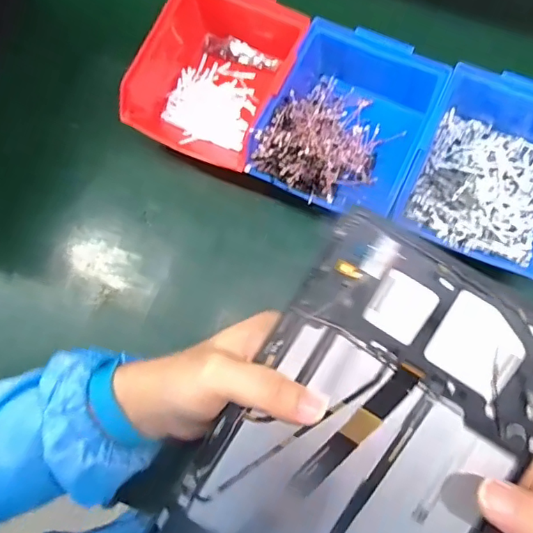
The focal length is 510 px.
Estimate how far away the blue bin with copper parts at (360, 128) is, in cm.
43.1
